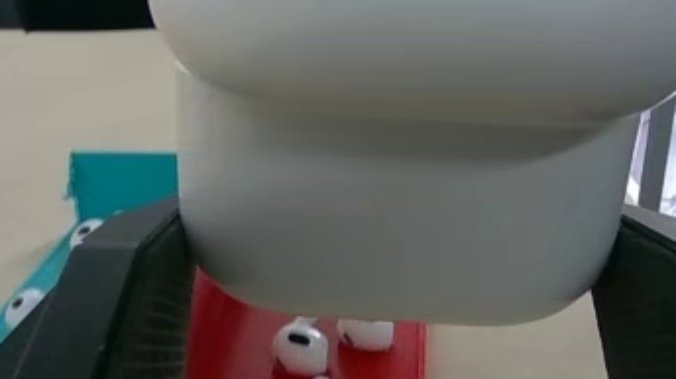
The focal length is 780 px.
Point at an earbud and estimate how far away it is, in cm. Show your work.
Location: (299, 348)
Endpoints: (274, 347), (327, 347)
Span in the image = 327 - 274 = 53 px
Physical span ≈ 1.6 cm
Depth = focal length · physical span / span in the image = 780 · 1.6 / 53 = 23.5 cm
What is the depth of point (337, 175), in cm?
8.3
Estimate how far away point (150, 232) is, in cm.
8.5
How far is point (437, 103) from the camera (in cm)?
7.5
